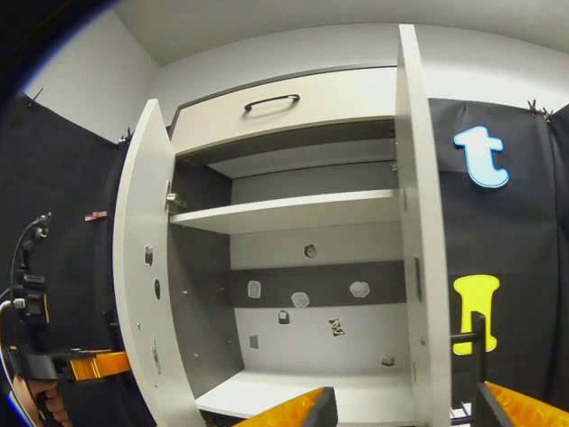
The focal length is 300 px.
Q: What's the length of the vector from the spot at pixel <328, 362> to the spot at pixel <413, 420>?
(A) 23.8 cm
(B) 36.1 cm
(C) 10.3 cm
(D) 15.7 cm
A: B
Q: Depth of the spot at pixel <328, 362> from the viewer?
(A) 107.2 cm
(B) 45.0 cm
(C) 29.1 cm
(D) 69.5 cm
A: D
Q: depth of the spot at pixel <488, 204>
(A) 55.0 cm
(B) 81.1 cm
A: B
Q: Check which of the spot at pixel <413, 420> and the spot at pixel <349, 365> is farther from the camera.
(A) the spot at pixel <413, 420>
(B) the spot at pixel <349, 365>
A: B
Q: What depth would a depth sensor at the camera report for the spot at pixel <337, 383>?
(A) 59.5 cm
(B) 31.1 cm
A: A
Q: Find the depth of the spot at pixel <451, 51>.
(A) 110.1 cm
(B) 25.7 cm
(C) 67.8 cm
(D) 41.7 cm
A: A
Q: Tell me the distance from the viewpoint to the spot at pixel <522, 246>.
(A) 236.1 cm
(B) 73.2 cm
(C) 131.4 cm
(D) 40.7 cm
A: B
